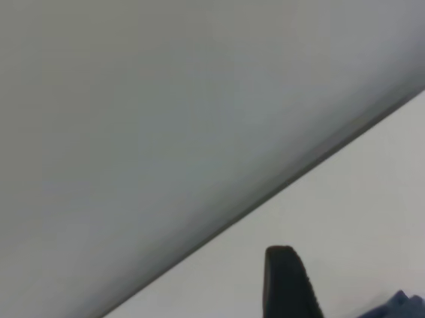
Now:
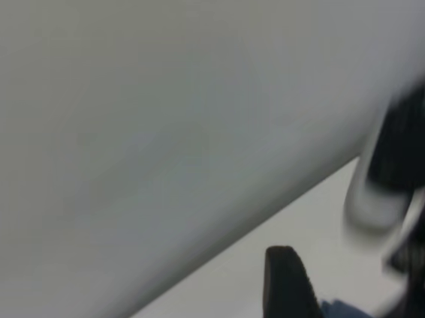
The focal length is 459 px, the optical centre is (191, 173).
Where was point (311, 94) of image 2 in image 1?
[347, 27]
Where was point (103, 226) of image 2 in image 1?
[68, 201]
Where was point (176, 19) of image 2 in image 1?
out of view
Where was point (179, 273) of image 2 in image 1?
[170, 253]
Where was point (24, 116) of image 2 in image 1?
out of view
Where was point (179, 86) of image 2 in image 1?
[167, 5]
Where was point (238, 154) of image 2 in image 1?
[247, 108]
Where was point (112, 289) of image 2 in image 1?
[86, 276]
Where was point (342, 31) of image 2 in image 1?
out of view
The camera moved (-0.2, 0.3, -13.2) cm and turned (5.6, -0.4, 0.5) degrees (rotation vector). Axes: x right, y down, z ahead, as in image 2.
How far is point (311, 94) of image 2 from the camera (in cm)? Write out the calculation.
In image 1: (347, 27)
Lens distortion: small
Without the rotation = (347, 27) rotated by (-5.6, 0.4, -0.5) degrees = (345, 73)
Shift in x = 345 - 311 = 34 px
Pixels from centre = 345 - 191 = 154 px
Depth = (focal length · move right - pixels from centre · move ahead) / shift = (459 · (-0.2) - 154 · (-13.2)) / 34 = (-91.8 - (-2032.8)) / 34 = 1941 / 34 = 57.1 cm
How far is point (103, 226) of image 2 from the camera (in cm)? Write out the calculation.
In image 1: (68, 201)
Lens distortion: small
Without the rotation = (68, 201) rotated by (-5.6, 0.4, -0.5) degrees = (71, 247)
Shift in x = 71 - 103 = -32 px
Pixels from centre = 71 - 191 = -120 px
Depth = (focal length · move right - pixels from centre · move ahead) / shift = (459 · (-0.2) - (-120) · (-13.2)) / (-32) = (-91.8 - 1584) / (-32) = -1675.8 / (-32) = 52.4 cm
